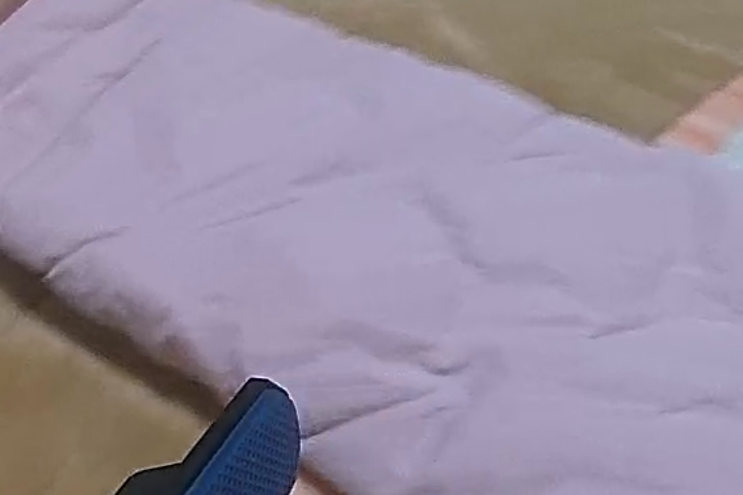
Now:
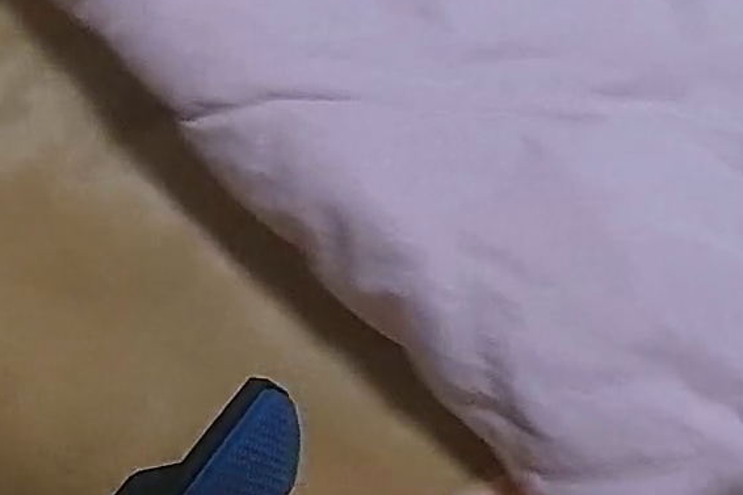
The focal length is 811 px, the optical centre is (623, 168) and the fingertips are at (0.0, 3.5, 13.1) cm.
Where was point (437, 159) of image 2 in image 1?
[180, 251]
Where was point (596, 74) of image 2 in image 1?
[292, 172]
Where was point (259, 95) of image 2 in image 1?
[75, 245]
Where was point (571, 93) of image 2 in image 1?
[273, 189]
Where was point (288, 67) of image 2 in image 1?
[88, 224]
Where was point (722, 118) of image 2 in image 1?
[399, 173]
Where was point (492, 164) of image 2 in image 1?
[217, 245]
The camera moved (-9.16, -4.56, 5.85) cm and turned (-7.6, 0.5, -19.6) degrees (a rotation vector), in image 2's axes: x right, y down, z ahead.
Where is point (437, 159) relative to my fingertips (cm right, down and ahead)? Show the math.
In image 1: (180, 251)
Lens distortion: too large to triangulate
Estimated depth ≈ 15.0 cm
Right of the camera = (x - centre x) * depth / focal length = (437 - 623) * 15.0 / 811 = -3.4 cm
Down from the camera = (y - centre y) * depth / focal length = (159 - 168) * 15.0 / 811 = -0.2 cm
Offset = (right, down, depth) - fingertips = (-3.4, -0.2, 15.0) - (0.0, 3.5, 13.1) = (-3.4, -3.7, 1.9) cm
If I closed now, would that point be between the fingertips? no
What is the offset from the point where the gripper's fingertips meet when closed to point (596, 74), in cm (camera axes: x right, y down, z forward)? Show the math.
In image 1: (292, 172)
Lens distortion: too large to triangulate
Estimated depth ≈ 18.5 cm
Right of the camera = (x - centre x) * depth / focal length = (596 - 623) * 18.5 / 811 = -0.6 cm
Down from the camera = (y - centre y) * depth / focal length = (74 - 168) * 18.5 / 811 = -2.1 cm
Offset = (right, down, depth) - fingertips = (-0.6, -2.1, 18.5) - (0.0, 3.5, 13.1) = (-0.6, -5.6, 5.4) cm
If I closed now, would that point be between the fingertips? no
